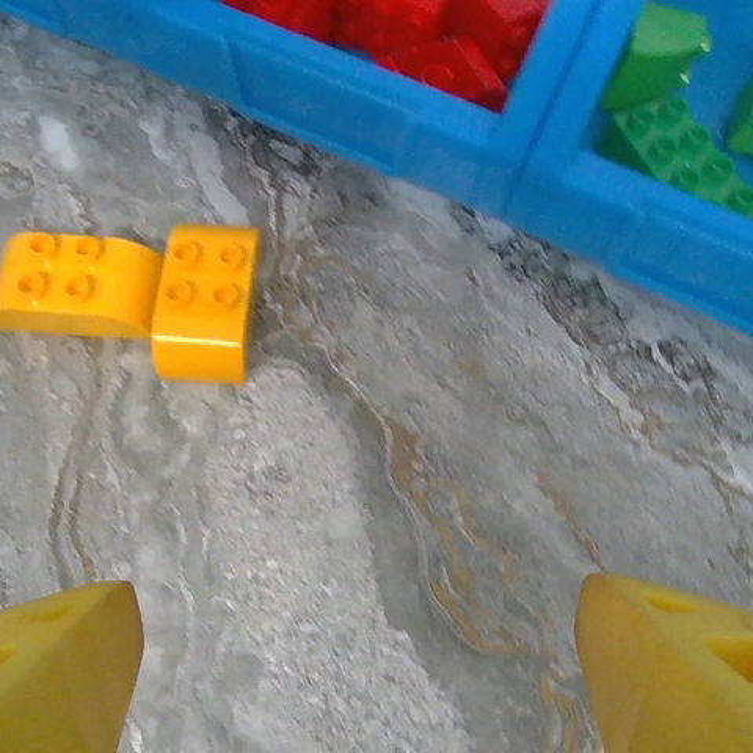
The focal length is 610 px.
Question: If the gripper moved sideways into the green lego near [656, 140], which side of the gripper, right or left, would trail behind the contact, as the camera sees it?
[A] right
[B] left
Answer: [B] left

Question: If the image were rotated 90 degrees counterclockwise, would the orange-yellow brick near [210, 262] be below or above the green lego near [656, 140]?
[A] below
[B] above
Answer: [A] below

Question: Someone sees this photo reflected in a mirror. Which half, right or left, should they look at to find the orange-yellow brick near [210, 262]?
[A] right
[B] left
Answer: [A] right

